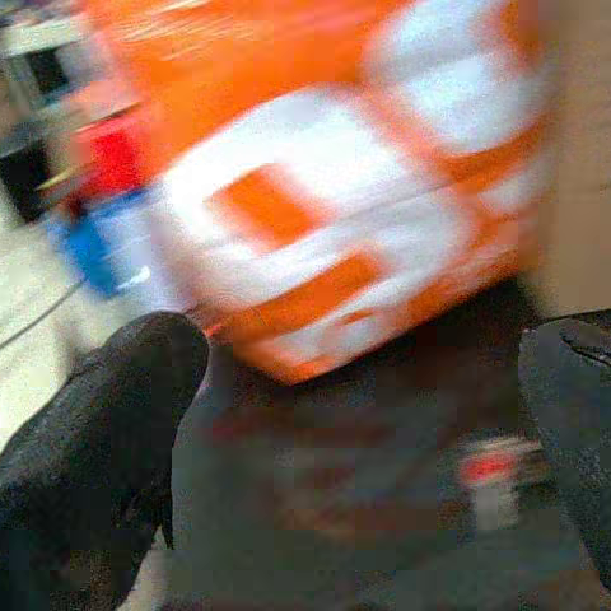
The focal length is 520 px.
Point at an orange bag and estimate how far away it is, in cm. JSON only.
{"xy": [346, 152], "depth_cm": 32.8}
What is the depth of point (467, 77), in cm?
32.4
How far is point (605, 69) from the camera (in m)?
0.317
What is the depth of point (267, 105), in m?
0.306
